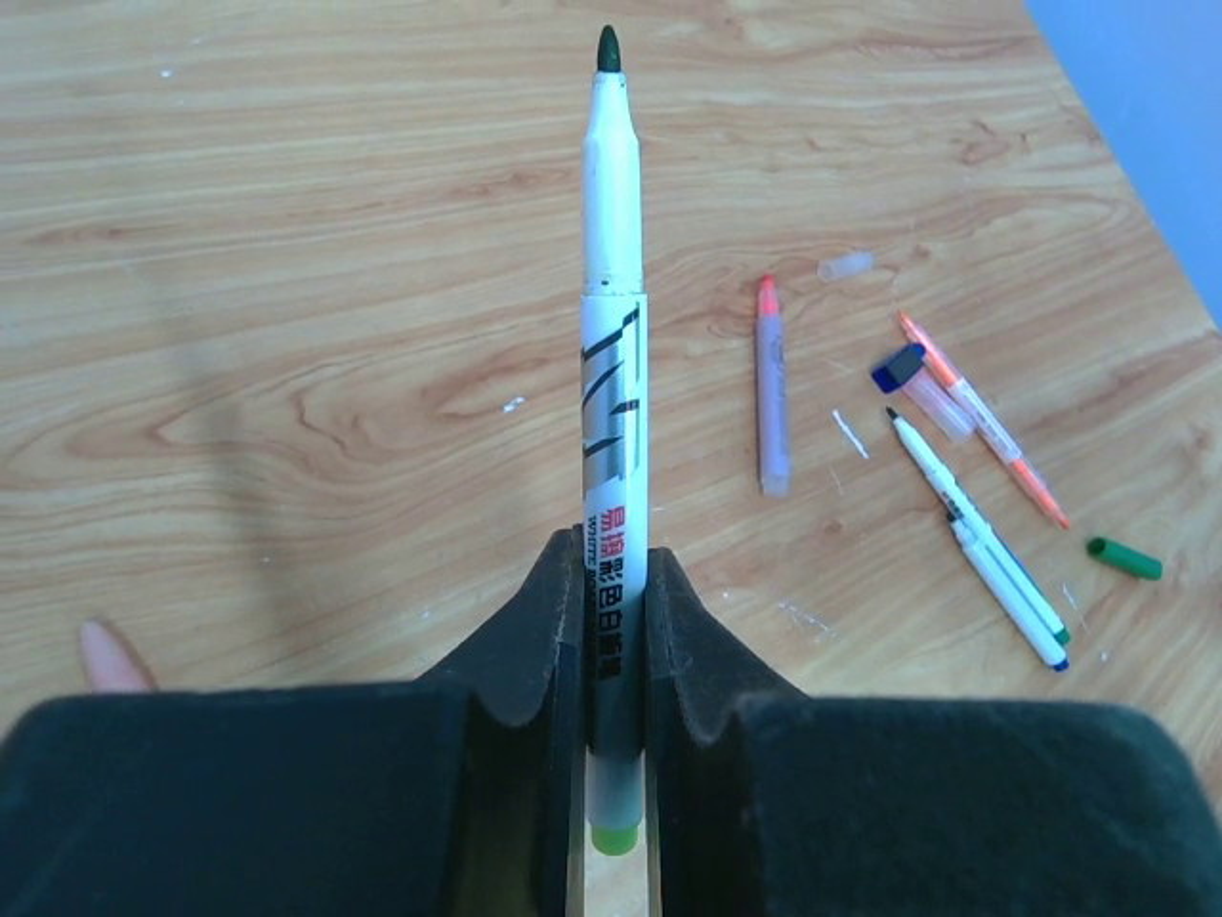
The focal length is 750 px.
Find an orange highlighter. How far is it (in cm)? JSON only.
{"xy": [944, 371], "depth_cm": 36.8}
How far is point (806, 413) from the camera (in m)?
0.327
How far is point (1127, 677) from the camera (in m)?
0.361
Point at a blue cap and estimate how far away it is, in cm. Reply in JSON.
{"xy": [892, 373], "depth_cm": 34.5}
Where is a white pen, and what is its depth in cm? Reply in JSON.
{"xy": [613, 295], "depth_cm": 10.4}
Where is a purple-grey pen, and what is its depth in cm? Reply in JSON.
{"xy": [770, 333], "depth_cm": 32.2}
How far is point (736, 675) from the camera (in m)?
0.082
